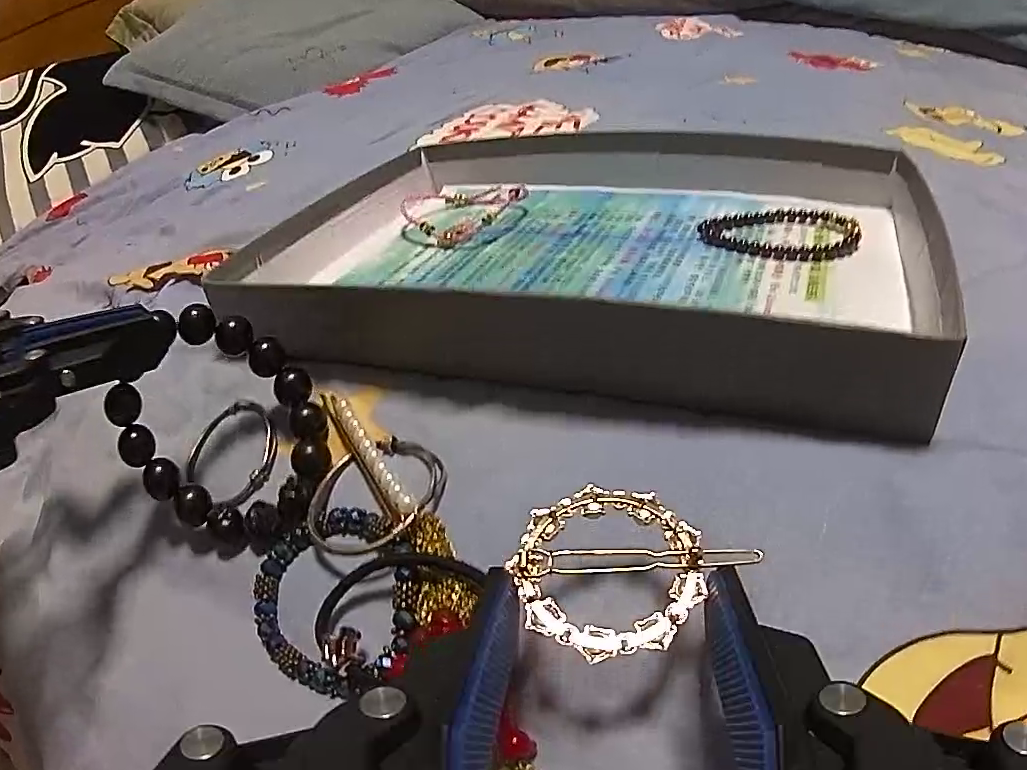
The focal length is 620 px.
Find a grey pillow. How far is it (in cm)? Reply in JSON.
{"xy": [327, 17], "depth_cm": 83.2}
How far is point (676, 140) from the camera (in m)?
0.31
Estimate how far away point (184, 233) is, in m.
0.40
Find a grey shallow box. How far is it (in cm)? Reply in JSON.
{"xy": [744, 365], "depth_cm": 16.3}
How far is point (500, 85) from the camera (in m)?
0.62
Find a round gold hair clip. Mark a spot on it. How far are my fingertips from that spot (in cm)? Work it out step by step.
Where the fingertips would meet: pixel (611, 607), depth ≈ 12.9 cm
Round gold hair clip: pixel (533, 559), depth ≈ 12.8 cm
Forward = object depth - fingertip depth = 12.8 - 12.9 = -0.1 cm
Right of the fingertips ≈ -1.6 cm
Down from the fingertips ≈ -1.1 cm
Distance = sqrt(forward^2 + right^2 + down^2) = sqrt((-0.1)^2 + (-1.6)^2 + (-1.1)^2) = 1.9 cm
